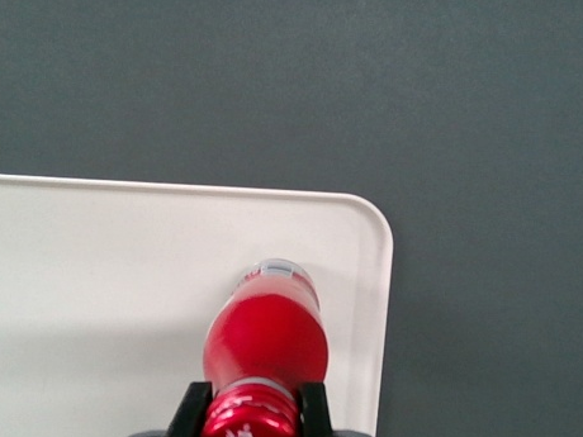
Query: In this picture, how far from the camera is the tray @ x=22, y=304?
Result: I'd estimate 0.313 m.
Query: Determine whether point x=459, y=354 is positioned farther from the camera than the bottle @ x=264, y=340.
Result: Yep
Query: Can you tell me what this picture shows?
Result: A gripper with black fingers holds a red bottle by its cap end over a white tray on a dark grey surface.
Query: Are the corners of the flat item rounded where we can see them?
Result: Yes, the visible corner is rounded.
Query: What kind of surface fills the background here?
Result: It is a plain, dark grey surface.
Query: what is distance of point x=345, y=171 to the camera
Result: The camera is 0.320 m from point x=345, y=171.
